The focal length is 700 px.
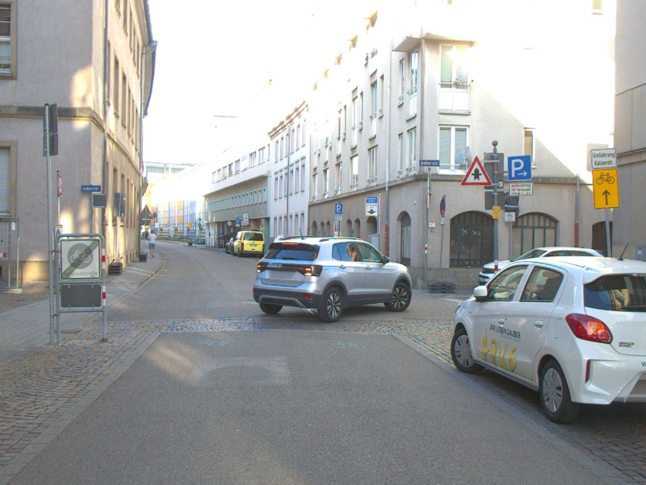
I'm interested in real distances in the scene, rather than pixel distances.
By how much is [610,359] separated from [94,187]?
18362 millimetres

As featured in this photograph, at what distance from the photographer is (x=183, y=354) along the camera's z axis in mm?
9295

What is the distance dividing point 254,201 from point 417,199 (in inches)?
1654

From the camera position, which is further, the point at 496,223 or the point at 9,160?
the point at 496,223

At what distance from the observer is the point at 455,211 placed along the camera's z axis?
23654 mm

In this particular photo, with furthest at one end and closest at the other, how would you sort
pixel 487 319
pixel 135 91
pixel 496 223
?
pixel 135 91 > pixel 496 223 > pixel 487 319

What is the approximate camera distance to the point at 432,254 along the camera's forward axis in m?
23.5

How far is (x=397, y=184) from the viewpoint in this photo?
26.4 m

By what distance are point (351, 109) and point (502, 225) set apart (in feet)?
40.4

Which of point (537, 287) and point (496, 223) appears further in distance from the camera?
point (496, 223)

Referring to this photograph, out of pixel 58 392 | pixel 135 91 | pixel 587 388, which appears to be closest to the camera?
pixel 587 388

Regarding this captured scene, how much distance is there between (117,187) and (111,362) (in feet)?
69.0

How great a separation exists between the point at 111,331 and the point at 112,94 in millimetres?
16702

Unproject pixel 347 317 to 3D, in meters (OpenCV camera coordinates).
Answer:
(0.48, 1.42, 13.90)

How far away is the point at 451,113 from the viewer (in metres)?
23.6

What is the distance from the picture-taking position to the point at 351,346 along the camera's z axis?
10.4m

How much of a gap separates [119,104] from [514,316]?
2484 centimetres

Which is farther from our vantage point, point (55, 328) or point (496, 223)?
point (496, 223)

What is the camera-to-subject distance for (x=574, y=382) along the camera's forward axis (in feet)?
20.4

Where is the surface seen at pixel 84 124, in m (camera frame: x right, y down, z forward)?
(-7.48, -3.52, 21.77)

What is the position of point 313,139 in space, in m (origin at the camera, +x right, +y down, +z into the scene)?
(-0.57, -6.16, 43.83)

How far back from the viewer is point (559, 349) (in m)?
6.50

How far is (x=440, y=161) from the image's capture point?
77.6ft
